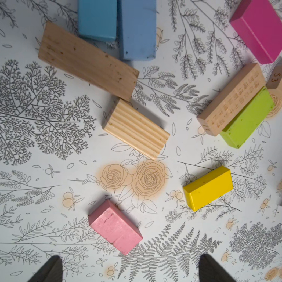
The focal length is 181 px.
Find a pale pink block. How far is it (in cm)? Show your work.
Position in the image: (114, 227)
Edges: (95, 208), (135, 246)
Apparent span = √((135 − 95)² + (246 − 208)²) = 55 px
Actual span ≈ 6.2 cm
Depth = focal length × actual span / apparent span = 181 × 6.2 / 55 = 20.4 cm
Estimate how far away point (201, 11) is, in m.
0.164
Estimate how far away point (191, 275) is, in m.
0.274
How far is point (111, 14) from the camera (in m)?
0.133
